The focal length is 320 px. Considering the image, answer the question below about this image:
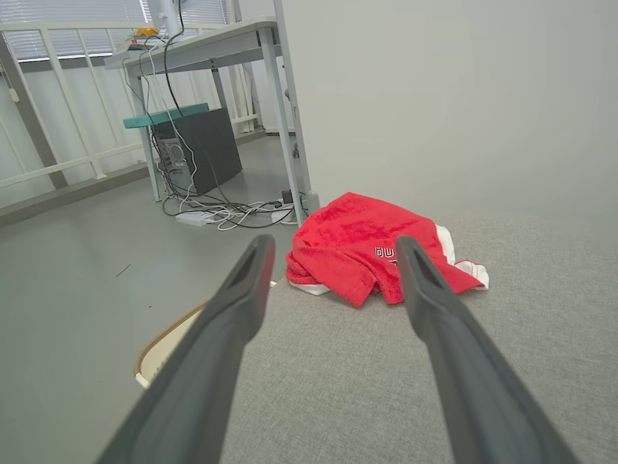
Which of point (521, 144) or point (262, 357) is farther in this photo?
point (521, 144)

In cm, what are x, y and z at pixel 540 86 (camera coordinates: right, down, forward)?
(45.3, -28.7, 55.4)

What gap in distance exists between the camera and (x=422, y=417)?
8.26 inches

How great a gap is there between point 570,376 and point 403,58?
2.273ft

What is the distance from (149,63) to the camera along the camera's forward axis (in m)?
1.409

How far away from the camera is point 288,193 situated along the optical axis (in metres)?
1.474

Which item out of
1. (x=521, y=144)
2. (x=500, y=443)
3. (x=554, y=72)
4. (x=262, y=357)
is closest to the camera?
(x=500, y=443)

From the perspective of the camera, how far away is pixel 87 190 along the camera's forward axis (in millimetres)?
2394

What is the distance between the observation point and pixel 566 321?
0.786 ft

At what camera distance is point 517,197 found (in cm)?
67.1

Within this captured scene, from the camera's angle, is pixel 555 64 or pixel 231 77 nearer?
pixel 555 64

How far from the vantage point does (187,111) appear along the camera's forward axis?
5.767 feet

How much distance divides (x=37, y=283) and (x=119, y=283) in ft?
1.461

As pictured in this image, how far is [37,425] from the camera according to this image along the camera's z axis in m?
0.755

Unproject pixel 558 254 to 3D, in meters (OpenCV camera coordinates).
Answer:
(0.277, 0.025, 0.319)

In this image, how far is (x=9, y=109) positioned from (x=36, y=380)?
198.0cm

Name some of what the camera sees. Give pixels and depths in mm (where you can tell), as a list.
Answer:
- computer case [201,148]: 1866 mm
- garment [365,248]

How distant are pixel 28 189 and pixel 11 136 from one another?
349 mm
